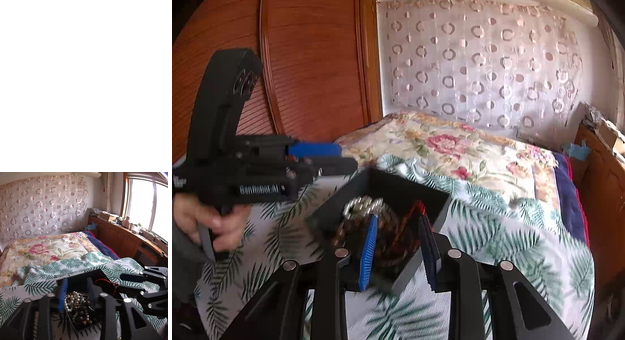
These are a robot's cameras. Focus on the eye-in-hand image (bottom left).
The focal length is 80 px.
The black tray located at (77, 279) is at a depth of 8 inches.
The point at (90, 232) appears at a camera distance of 57 inches.
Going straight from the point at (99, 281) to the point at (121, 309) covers 6 inches.
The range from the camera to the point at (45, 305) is 2 inches.
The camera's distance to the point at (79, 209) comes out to 69 inches.
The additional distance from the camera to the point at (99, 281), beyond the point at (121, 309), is 6 inches.
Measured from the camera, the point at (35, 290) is 7 inches away.
